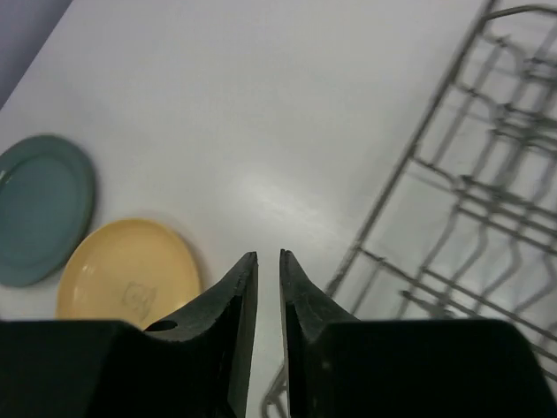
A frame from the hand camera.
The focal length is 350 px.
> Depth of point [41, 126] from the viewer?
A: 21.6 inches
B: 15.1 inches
A: 21.6 inches
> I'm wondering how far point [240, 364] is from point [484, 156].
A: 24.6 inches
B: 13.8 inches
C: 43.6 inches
B: 13.8 inches
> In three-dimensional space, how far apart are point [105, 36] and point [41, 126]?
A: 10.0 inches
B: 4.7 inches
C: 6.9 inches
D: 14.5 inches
C: 6.9 inches
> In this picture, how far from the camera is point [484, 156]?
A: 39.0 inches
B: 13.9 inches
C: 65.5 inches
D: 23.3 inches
B: 13.9 inches
